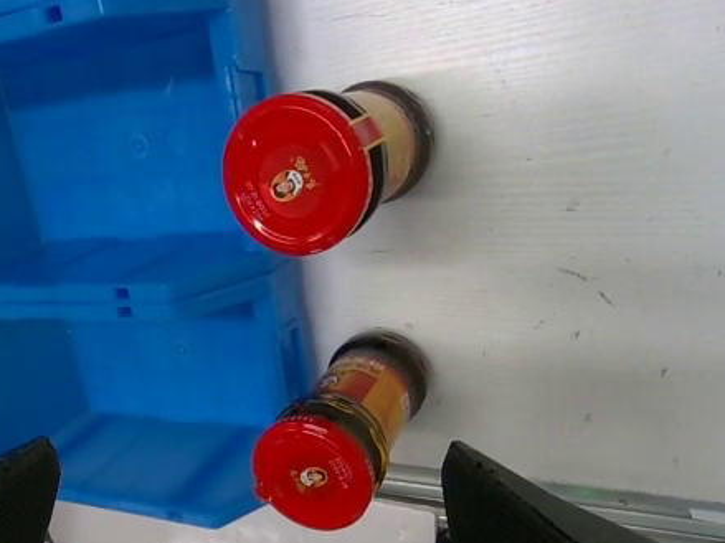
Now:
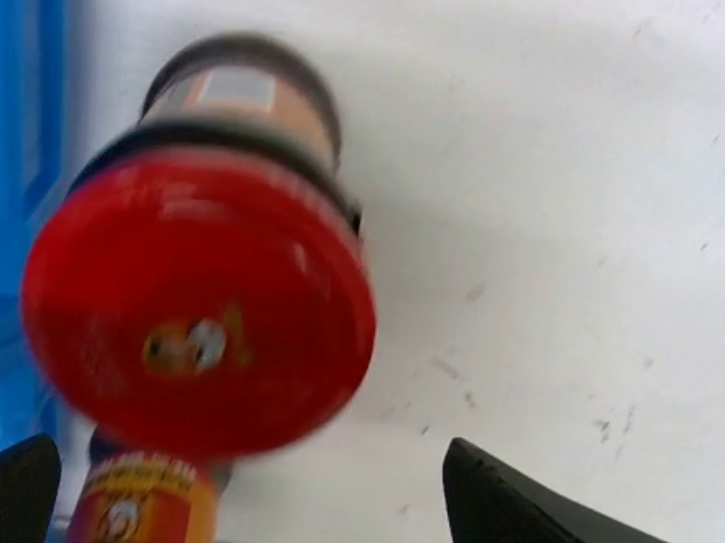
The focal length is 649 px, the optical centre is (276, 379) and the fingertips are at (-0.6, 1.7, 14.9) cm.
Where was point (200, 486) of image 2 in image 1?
[387, 373]
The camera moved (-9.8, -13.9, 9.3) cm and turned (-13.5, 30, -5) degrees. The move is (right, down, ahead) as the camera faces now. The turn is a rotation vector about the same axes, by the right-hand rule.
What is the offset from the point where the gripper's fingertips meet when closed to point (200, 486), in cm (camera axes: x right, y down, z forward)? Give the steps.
In image 1: (387, 373)
Lens distortion: small
With the camera's turn undone = (387, 373) rotated by (13.5, -30, 5) degrees = (40, 203)
Disparity in y = 203 − 486 = -283 px
Pixels from centre = 203 − 379 = -176 px
Depth = (focal length × move down − pixels from centre × move ahead) / disparity = (649 × (-13.9) − (-176) × 9.3) / (-283) = (-9021.1 − (-1636.8)) / (-283) = -7384.3 / (-283) = 26.1 cm
Right of the camera = (x − centre x) × depth / focal length = (200 − 276) × 26.1 / 649 = -3.1 cm
Down from the camera = (y − centre y) × depth / focal length = (486 − 379) × 26.1 / 649 = 4.3 cm
From the fingertips = (right, down, depth) − fingertips = (-3.1, 4.3, 26.1) − (-0.6, 1.7, 14.9) = (-2.5, 2.6, 11.2) cm
Between the fingers? no
